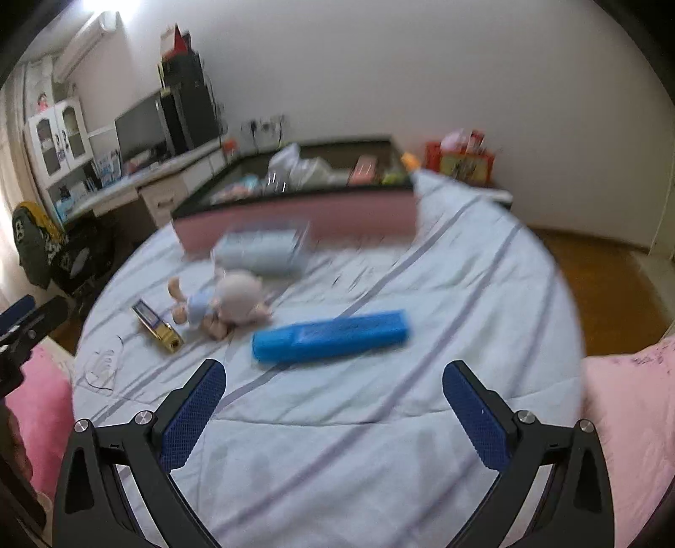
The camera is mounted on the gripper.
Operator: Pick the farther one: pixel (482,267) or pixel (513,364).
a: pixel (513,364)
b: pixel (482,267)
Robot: b: pixel (482,267)
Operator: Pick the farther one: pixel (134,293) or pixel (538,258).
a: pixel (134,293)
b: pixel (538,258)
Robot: a: pixel (134,293)
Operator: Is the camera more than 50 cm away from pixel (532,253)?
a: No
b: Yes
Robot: a: No
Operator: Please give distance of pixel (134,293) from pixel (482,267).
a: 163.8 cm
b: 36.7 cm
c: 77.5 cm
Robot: b: 36.7 cm
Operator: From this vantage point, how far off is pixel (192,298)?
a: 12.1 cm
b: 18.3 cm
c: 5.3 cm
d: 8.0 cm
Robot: b: 18.3 cm
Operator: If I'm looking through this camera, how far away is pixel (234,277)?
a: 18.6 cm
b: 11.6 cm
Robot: a: 18.6 cm
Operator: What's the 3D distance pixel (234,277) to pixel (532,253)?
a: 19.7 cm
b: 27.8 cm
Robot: b: 27.8 cm
